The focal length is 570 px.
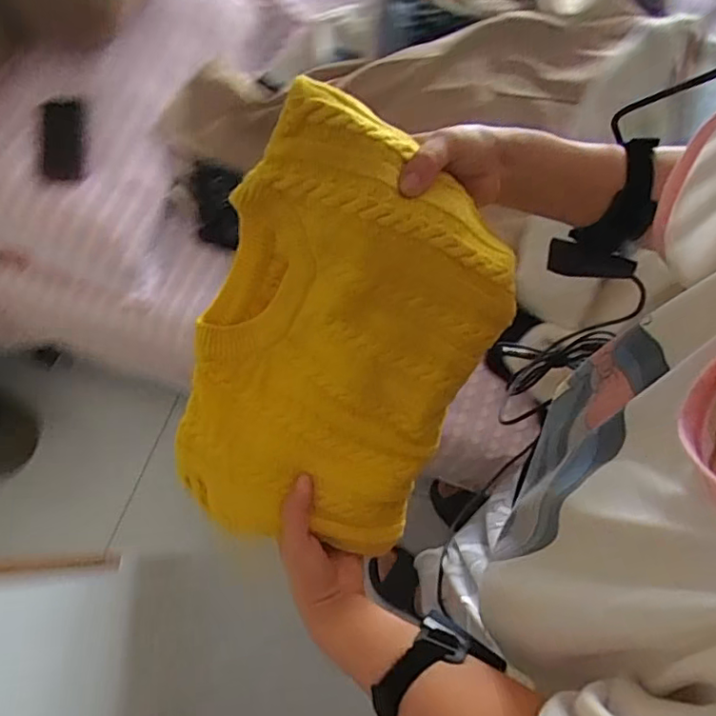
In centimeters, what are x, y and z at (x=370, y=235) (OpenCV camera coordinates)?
(0.9, -8.3, 38.5)

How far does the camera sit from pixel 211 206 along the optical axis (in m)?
1.026

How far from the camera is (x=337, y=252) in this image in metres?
0.402

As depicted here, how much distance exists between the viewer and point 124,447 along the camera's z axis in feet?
4.348

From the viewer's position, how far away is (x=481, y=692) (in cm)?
35.2

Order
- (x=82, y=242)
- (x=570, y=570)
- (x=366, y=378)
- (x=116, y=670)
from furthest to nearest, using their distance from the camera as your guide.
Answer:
(x=116, y=670) > (x=82, y=242) > (x=366, y=378) > (x=570, y=570)

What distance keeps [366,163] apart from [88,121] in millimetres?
842

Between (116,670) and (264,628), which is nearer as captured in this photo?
(116,670)

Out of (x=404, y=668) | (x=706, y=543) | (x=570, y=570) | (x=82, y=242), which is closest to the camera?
(x=706, y=543)

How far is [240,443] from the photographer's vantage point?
0.451m

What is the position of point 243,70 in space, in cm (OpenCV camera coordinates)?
(-22.4, -56.0, 110.4)

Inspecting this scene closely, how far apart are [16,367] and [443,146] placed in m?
1.212

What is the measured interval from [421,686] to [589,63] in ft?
3.181

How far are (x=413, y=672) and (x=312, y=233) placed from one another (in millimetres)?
307

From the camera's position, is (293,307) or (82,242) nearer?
(293,307)

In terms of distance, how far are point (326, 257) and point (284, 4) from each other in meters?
1.013

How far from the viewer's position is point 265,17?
115.6 cm

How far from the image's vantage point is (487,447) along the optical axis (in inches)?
36.49

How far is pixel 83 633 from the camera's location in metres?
1.085

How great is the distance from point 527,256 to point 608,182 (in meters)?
0.411

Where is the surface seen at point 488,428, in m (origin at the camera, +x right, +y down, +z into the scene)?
(0.214, 0.116, 0.926)

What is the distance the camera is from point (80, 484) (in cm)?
127.8

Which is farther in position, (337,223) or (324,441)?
(324,441)
